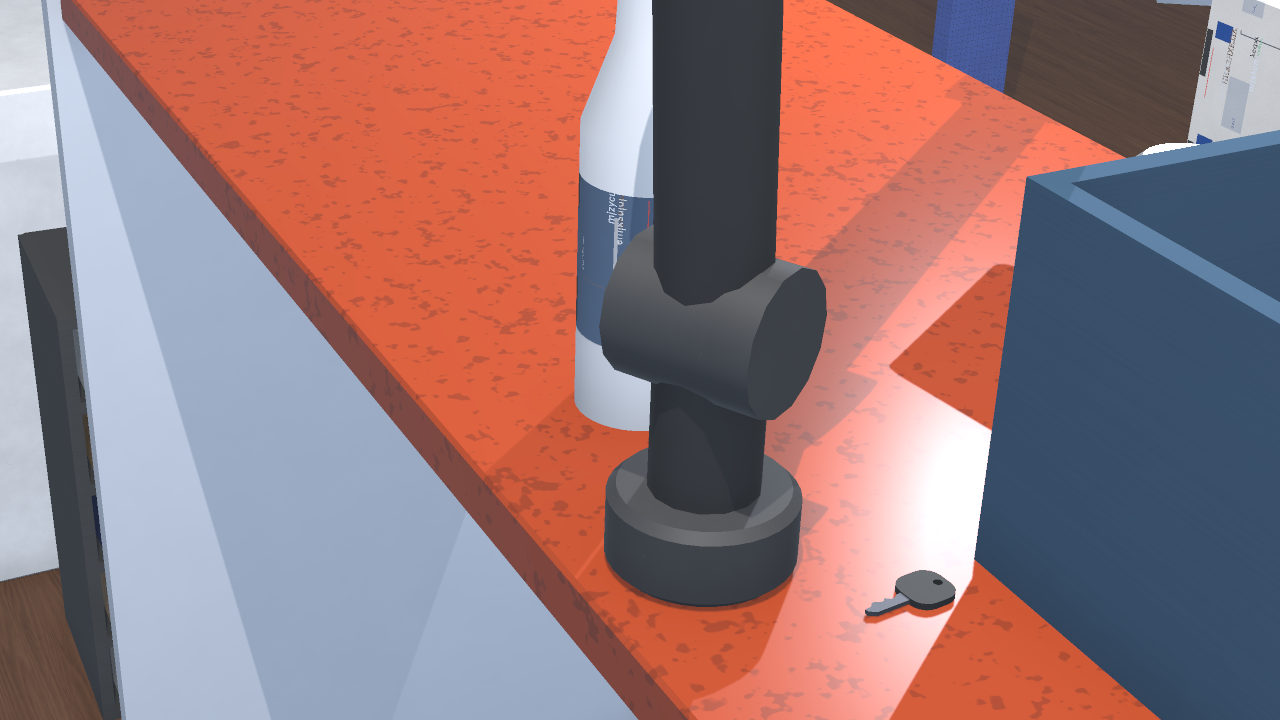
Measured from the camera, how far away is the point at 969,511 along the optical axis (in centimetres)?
83.7

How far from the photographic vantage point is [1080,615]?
74.6cm

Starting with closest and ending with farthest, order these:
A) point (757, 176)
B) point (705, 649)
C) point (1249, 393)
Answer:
point (1249, 393) < point (757, 176) < point (705, 649)

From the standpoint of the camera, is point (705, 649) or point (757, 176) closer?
point (757, 176)

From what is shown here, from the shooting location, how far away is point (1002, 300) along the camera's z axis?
102.2 cm

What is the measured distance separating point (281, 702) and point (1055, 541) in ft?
3.992

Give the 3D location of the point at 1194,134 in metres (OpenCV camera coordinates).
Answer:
(0.260, -0.106, 0.916)

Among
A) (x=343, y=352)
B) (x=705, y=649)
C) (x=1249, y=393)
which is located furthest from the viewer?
(x=343, y=352)

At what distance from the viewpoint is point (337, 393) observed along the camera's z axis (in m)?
1.715

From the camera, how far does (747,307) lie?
71.1 cm

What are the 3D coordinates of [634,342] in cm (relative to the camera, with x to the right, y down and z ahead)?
(-0.2, -0.7, 73.5)

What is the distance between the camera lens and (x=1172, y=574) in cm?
69.3

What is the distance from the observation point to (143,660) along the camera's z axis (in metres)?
1.740

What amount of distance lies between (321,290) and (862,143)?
1.244 feet

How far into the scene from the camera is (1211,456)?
0.663 metres

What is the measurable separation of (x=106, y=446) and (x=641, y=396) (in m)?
0.875

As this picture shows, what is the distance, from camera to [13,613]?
2216mm

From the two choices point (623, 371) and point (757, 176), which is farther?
point (623, 371)

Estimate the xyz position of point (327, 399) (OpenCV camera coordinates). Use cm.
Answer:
(-27.4, 3.5, 171.3)

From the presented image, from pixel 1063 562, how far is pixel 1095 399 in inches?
2.88

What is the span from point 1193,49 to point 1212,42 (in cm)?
341.6

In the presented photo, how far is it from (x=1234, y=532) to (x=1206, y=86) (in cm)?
31.2

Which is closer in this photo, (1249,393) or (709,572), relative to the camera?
(1249,393)
